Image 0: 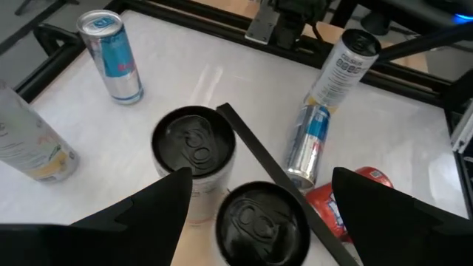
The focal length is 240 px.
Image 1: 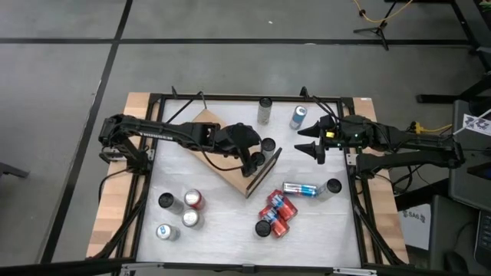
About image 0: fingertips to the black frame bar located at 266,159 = 72 millimeters
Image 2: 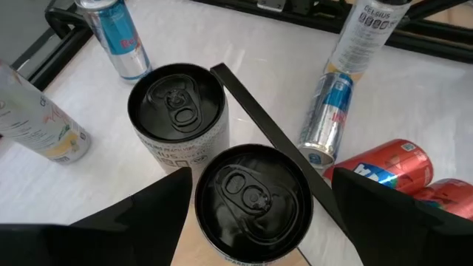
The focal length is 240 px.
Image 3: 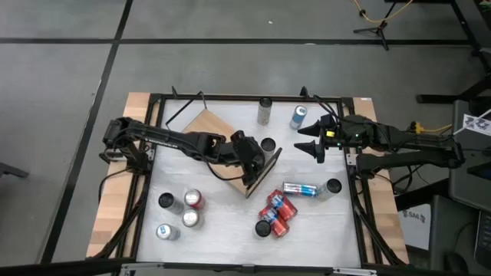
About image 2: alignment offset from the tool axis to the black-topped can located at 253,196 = 3 millimeters left / 9 millimeters down
